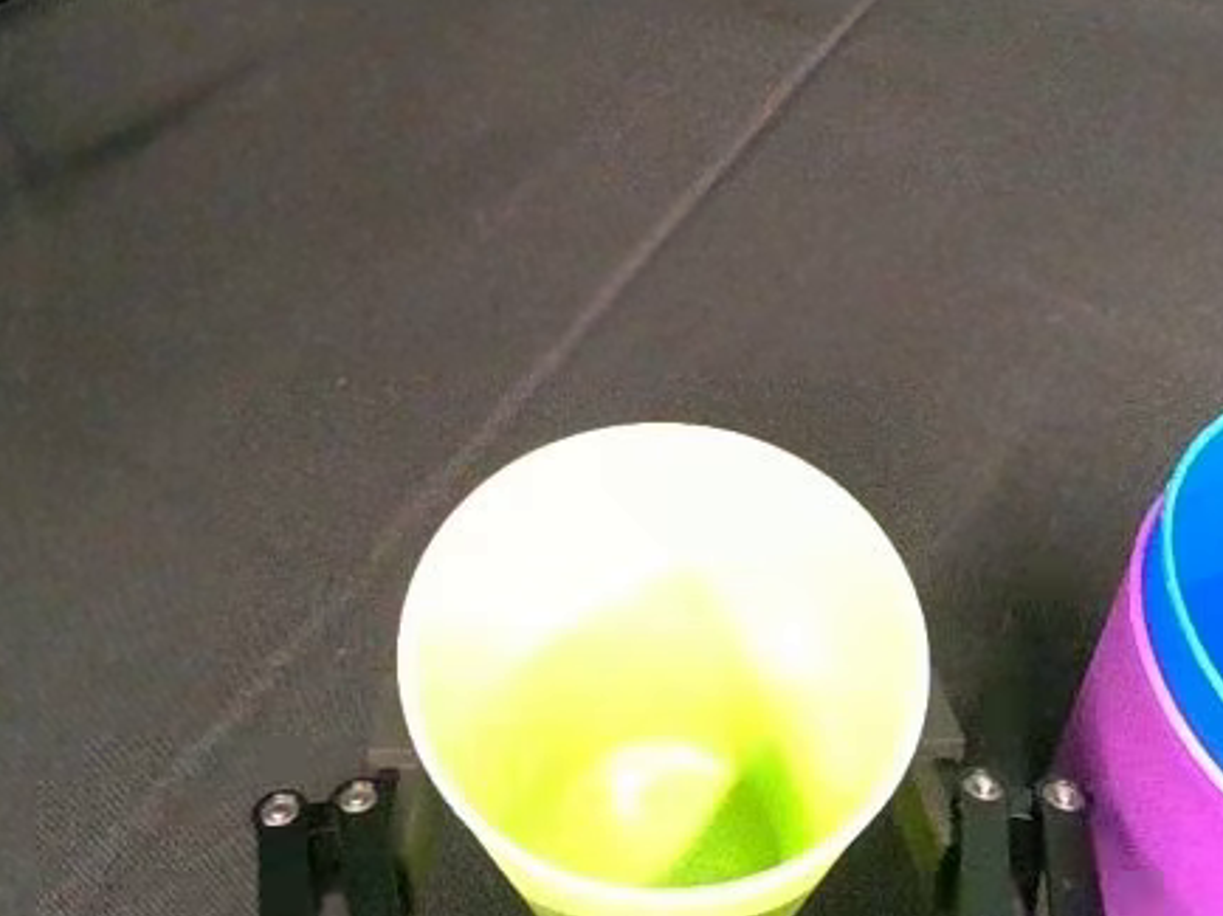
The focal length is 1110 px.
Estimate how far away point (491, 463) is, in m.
0.251
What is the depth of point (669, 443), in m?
0.161
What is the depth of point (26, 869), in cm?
20.0
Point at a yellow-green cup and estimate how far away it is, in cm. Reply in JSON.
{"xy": [663, 646], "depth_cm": 17.7}
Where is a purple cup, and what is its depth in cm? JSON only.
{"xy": [1218, 906], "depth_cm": 13.8}
